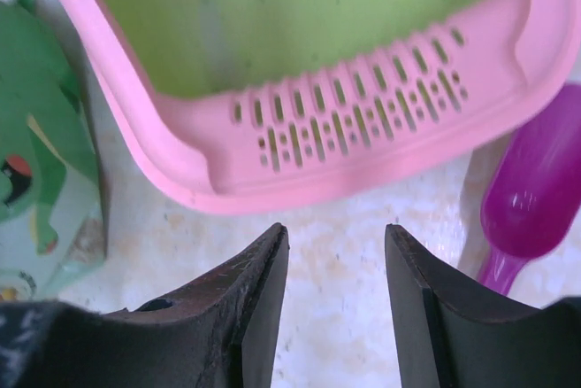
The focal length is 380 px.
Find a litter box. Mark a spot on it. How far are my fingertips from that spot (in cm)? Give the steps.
Where the fingertips would meet: at (338, 231), depth ≈ 14.9 cm
Litter box: at (305, 78), depth ≈ 22.3 cm
Forward = object depth - fingertip depth = 22.3 - 14.9 = 7.4 cm
Right of the fingertips ≈ -2.1 cm
Down from the fingertips ≈ -7.8 cm
Total distance = √(forward² + right² + down²) = √(7.4² + (-2.1)² + (-7.8)²) = 11.0 cm
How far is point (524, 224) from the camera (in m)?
0.266
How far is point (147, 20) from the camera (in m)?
0.286
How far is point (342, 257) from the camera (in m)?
0.310
